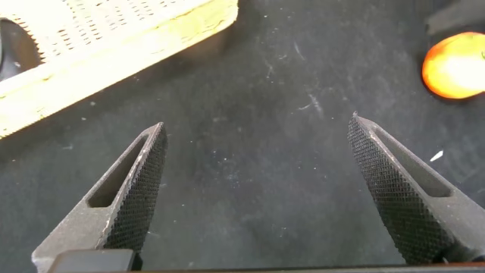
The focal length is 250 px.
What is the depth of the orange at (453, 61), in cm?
29.0
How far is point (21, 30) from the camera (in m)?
0.224
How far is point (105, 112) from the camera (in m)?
0.249
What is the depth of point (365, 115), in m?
0.292
